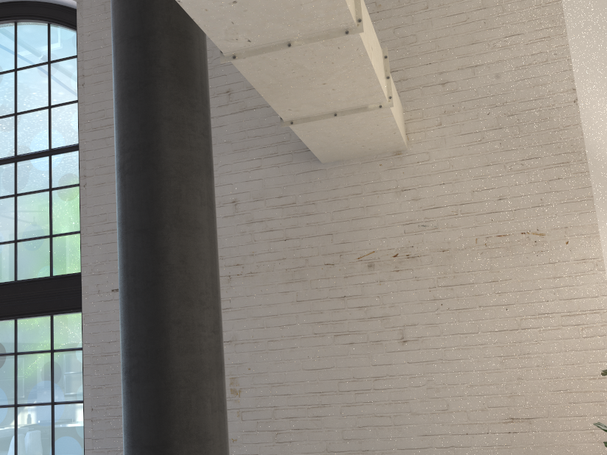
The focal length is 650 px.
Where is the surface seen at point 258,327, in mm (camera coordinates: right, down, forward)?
(-313, 690, 4483)

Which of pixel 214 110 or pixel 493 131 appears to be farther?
pixel 214 110

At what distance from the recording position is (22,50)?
5.89 m

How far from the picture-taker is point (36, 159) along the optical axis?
5.64 meters

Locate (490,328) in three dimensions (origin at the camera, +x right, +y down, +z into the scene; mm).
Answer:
(1162, 629, 4072)

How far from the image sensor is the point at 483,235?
4187 mm

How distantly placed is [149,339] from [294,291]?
1.50 metres

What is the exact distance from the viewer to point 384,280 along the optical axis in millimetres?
4305

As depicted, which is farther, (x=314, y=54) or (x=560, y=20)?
(x=560, y=20)

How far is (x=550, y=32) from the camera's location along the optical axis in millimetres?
4305

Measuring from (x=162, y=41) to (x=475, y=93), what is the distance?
2.09 metres

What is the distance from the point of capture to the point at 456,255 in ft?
13.8

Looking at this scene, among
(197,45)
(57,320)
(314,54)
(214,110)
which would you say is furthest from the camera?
(57,320)

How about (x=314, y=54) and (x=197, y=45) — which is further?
(x=197, y=45)

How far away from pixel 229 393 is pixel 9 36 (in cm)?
393

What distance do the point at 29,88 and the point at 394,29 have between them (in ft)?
10.8

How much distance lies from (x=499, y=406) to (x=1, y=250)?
4.22 m

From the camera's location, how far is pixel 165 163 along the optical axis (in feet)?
10.9

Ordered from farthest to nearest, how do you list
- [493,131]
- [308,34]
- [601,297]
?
1. [493,131]
2. [601,297]
3. [308,34]

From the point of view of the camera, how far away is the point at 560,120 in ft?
13.7

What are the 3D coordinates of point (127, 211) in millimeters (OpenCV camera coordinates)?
(-900, -81, 3309)

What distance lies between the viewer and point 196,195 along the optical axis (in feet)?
11.0

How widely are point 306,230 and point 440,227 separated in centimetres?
90
